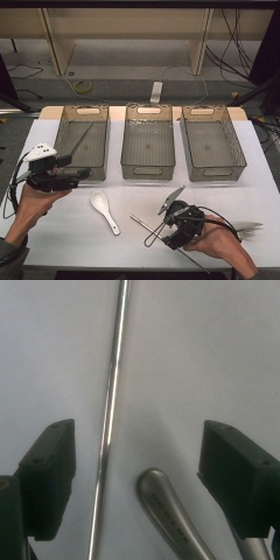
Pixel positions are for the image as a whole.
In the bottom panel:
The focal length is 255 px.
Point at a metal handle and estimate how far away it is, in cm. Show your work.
Position in the image: (166, 512)
Opposite edges: (157, 528), (185, 512)
Apparent span = sqrt((185 - 157)^2 + (528 - 512)^2) = 32 px
Real span: about 1.6 cm
Depth = focal length * real span / apparent span = 255 * 1.6 / 32 = 12.8 cm
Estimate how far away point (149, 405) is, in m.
0.136
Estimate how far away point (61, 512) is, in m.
0.081
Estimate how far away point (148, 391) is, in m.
0.136
